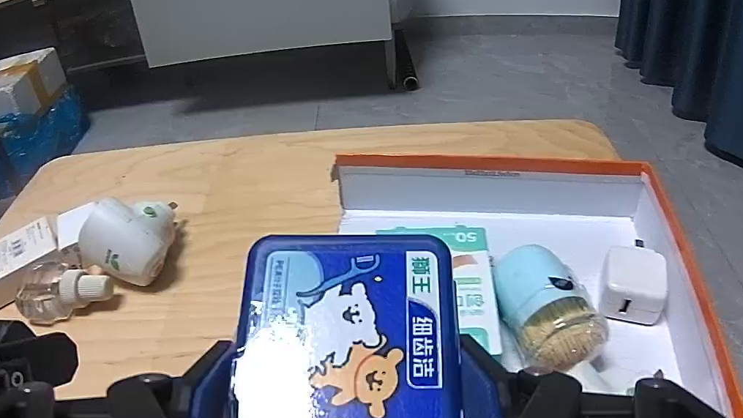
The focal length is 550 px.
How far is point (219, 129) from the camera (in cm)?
131.8
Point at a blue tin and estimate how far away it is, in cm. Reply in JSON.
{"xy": [346, 395], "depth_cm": 11.5}
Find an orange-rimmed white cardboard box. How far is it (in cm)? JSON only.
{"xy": [575, 206], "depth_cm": 36.5}
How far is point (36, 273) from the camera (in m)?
0.35
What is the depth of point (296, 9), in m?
1.14
